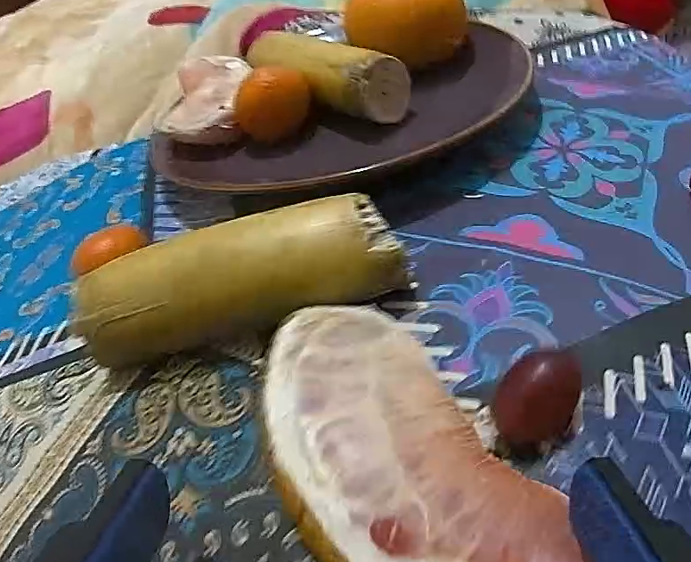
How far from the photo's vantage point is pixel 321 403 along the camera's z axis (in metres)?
0.128

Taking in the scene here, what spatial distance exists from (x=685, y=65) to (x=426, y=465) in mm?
282

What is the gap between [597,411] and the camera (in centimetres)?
13.0

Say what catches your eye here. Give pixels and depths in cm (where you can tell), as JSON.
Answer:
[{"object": "brown plate", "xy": [458, 118]}, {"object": "small tangerine", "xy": [108, 248]}, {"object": "peeled pomelo segment", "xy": [422, 500], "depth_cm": 10.8}]

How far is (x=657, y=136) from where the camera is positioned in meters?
0.214

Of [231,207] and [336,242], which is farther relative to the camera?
[231,207]

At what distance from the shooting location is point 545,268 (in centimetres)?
17.1

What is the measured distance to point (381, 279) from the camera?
0.167 m

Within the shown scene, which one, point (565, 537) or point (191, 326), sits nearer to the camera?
point (565, 537)

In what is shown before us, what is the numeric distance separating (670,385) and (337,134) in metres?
0.183

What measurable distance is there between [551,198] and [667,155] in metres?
0.066

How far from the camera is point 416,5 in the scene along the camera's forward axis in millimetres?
251

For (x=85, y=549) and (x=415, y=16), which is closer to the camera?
(x=85, y=549)

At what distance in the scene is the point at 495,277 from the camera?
0.173 m

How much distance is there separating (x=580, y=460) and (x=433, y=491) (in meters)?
0.042

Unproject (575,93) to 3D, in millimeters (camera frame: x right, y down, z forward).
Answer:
(116, -97, 250)

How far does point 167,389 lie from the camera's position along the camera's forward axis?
0.565 ft

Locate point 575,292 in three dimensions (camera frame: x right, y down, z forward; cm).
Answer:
(7.2, 0.3, 16.1)
